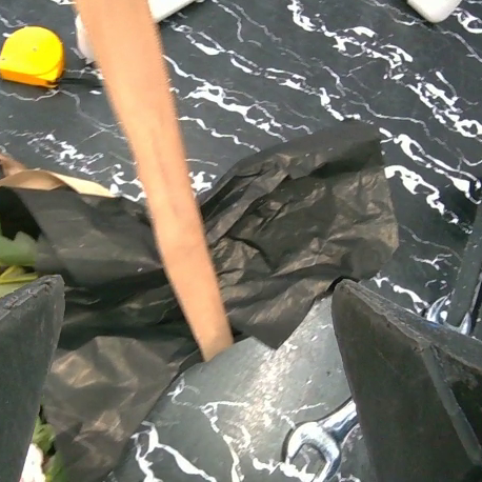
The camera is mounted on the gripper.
> Reply with right or left: which side of the tan ribbon at (x=20, y=176) is the crinkled black wrapping paper at (x=296, y=207) on in the image?
Right
> Along the image's horizontal axis, which side of the jaws does the wrench at (x=321, y=434) fall on?
Right
> in the photo, does the wrench at (x=321, y=434) have to go down or up to get to the crinkled black wrapping paper at (x=296, y=207)?
Up
> In the photo, compared with the wrench at (x=321, y=434), is the tan ribbon at (x=20, y=176) down or up?
Up
